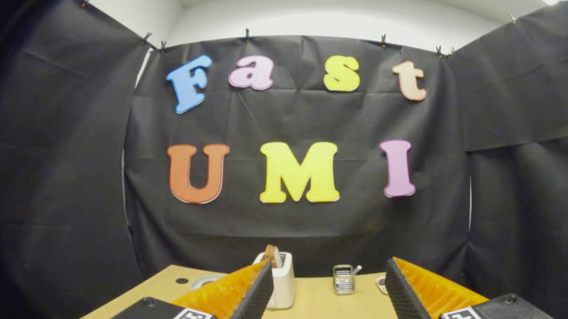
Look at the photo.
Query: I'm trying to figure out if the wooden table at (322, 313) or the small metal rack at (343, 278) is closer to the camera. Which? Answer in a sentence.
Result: The wooden table is the nearer one.
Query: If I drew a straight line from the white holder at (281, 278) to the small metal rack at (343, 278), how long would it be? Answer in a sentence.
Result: I'd say 23.8cm.
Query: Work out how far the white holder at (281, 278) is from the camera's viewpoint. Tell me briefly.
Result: Maybe 58.8cm.
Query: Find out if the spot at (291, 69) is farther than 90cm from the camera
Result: yes
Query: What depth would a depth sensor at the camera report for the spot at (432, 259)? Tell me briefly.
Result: 87.2cm or so.
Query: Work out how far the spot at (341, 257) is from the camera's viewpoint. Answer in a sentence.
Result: The camera is 90.3cm from the spot at (341, 257).
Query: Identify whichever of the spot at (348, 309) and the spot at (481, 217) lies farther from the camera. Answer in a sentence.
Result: The spot at (481, 217) is farther.
